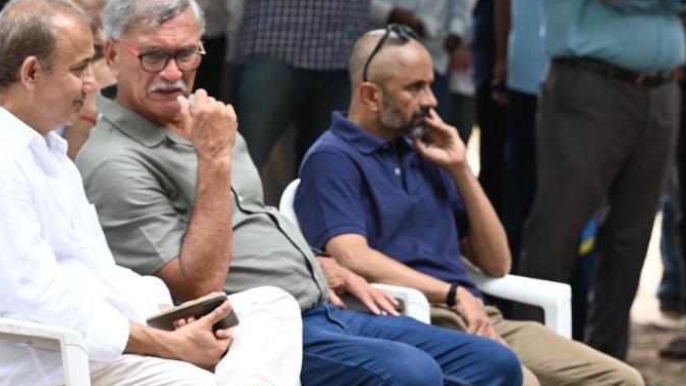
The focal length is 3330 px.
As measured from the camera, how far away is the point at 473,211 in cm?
925

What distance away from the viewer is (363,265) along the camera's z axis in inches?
340

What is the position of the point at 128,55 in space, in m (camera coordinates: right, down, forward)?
(-0.50, -0.32, 7.82)

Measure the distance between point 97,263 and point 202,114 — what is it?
24.1 inches

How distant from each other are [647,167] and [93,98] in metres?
4.81

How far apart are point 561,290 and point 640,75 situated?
328 centimetres

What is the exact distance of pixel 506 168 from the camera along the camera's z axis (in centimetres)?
1386

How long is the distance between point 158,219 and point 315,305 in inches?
23.0

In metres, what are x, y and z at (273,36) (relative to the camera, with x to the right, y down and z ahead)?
(-0.27, -0.61, 13.00)

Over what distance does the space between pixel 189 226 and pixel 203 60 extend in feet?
18.9

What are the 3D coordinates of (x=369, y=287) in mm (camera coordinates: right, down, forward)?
(66, 239, 8372)

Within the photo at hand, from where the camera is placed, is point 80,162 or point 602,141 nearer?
point 80,162

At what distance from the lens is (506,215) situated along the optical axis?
45.2ft

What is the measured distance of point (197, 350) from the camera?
22.9ft

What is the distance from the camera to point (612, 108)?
12348mm

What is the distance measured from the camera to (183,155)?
779 cm

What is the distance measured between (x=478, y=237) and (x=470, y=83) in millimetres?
5957

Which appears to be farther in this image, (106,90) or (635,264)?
(635,264)

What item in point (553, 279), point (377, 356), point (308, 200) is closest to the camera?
point (377, 356)

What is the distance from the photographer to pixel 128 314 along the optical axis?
704cm

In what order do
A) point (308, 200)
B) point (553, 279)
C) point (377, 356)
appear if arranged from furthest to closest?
1. point (553, 279)
2. point (308, 200)
3. point (377, 356)

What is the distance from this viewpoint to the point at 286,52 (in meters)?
13.0
